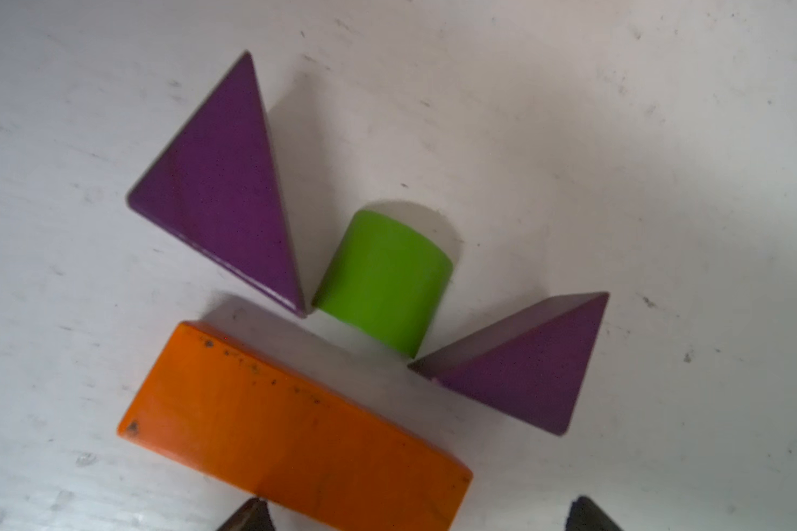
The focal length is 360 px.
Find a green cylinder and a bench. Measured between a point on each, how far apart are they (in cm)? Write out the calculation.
Green cylinder: at (384, 279), depth ≈ 9.9 cm
Bench: at (688, 159), depth ≈ 15.3 cm
Gap in the image plane ≈ 13.4 cm
Depth gap = 15.3 - 9.9 = 5.4 cm
Straight-line distance = √(gap in the image plane² + depth gap²) = √(13.4² + 5.4²) = 14.4 cm
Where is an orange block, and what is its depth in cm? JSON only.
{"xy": [292, 439], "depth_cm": 9.5}
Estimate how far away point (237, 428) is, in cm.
9.1
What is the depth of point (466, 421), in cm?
12.3
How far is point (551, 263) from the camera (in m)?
0.134
